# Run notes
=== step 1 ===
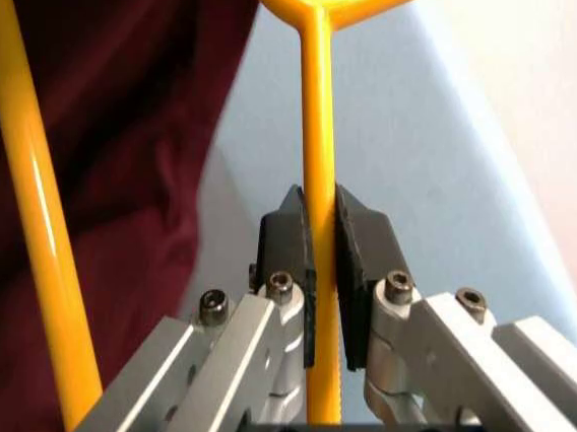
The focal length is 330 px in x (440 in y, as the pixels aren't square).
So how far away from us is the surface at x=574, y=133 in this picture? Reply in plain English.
The camera is 51.3cm from the surface at x=574, y=133.

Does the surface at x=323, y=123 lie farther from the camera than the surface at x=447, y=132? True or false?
False

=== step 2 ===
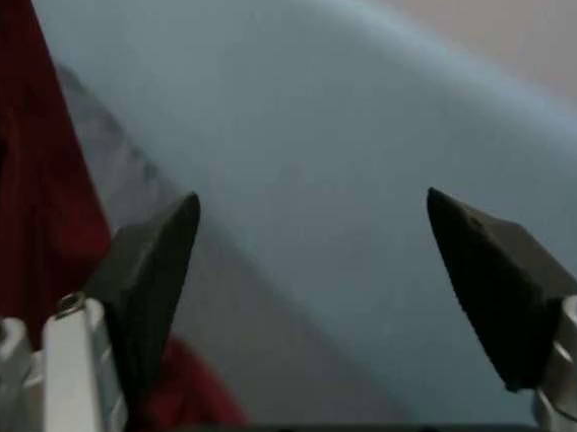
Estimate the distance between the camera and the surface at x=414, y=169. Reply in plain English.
The depth is 44.8cm.

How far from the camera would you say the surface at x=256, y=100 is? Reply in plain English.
It's roughly 56.0cm from the lens.

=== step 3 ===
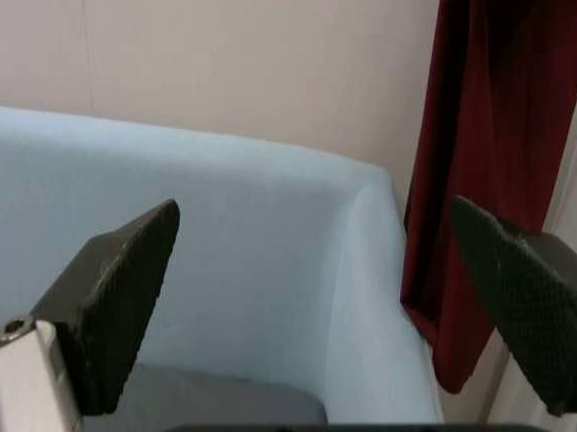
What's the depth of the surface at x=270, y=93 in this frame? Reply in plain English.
About 72.4cm from the camera.

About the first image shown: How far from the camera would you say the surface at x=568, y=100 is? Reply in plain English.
51.1cm or so.

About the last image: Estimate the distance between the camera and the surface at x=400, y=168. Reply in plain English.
Its depth is about 76.7cm.

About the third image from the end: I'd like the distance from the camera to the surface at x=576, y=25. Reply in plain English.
I'd estimate 49.4cm.

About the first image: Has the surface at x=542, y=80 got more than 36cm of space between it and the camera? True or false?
True

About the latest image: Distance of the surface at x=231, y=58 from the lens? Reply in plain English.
70.4cm or so.

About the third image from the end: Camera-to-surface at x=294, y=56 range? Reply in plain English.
Approximately 50.5cm.

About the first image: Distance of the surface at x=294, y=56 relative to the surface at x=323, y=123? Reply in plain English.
41.6cm

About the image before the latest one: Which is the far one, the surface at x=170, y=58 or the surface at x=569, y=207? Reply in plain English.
The surface at x=170, y=58 is more distant.

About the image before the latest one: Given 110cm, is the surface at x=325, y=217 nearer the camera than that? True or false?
True

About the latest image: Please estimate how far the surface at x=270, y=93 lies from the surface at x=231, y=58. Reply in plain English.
Around 10.1cm.

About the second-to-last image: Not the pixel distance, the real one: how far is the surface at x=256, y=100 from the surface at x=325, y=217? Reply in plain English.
Around 19.1cm, point to point.

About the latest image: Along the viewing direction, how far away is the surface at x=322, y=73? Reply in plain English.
Maybe 70.6cm.

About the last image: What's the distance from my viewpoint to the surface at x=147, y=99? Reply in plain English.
About 73.4cm from the camera.

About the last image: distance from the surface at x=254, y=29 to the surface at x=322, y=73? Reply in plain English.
Roughly 15.9cm in a straight line.

